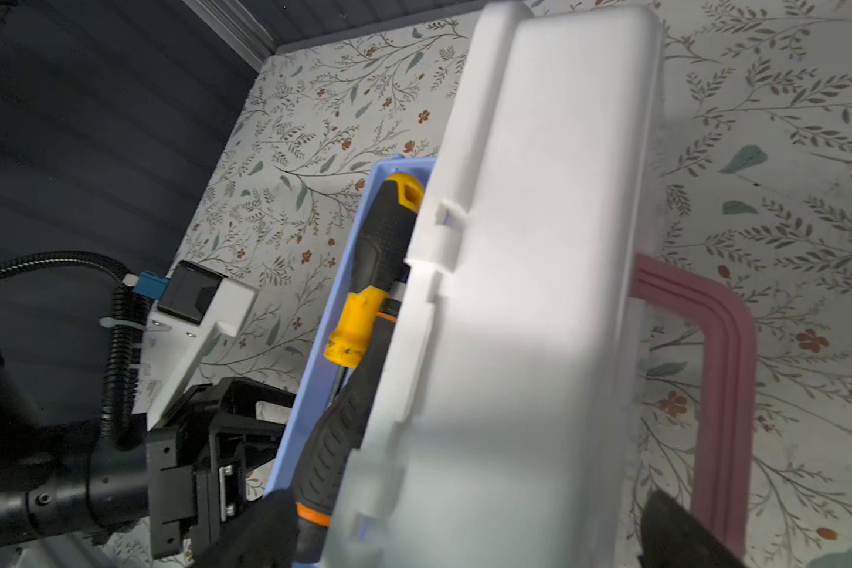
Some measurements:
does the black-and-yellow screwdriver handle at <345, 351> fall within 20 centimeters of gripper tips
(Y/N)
Y

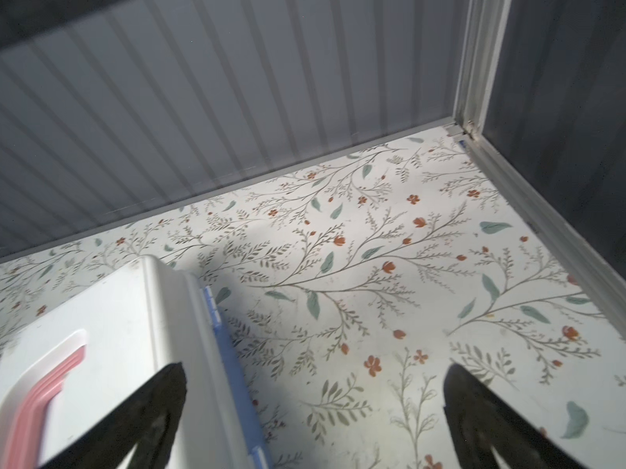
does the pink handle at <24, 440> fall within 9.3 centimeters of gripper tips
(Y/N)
N

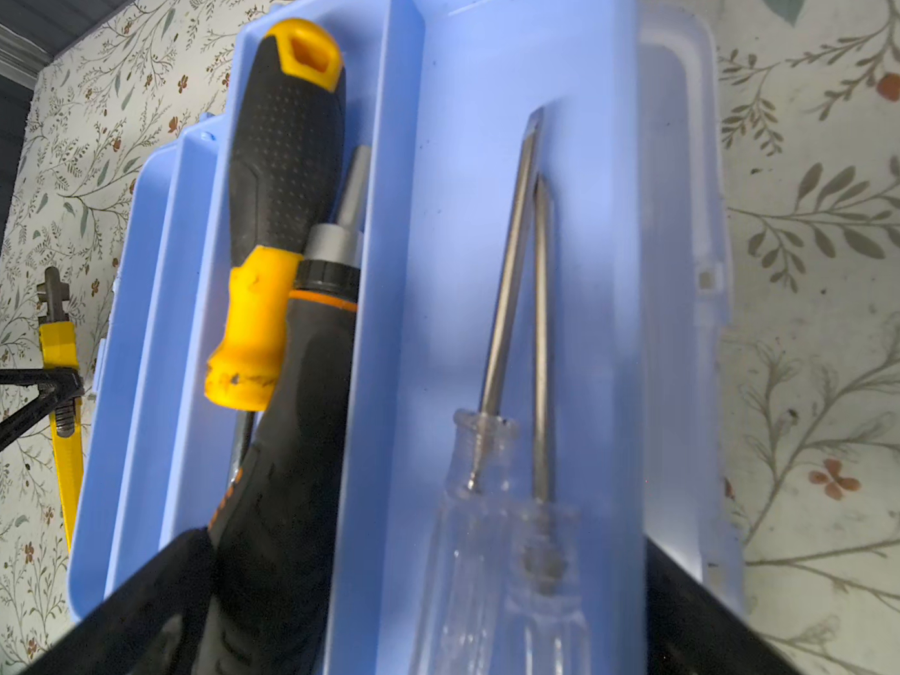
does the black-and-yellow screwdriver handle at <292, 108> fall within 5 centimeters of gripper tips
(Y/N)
N

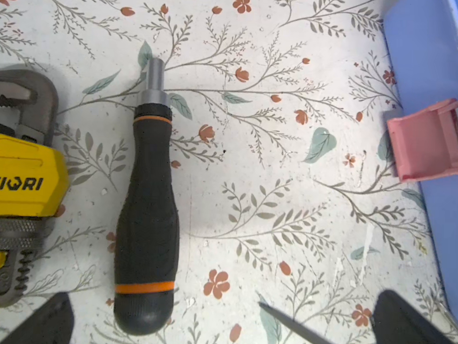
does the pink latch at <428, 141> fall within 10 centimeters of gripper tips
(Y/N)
N

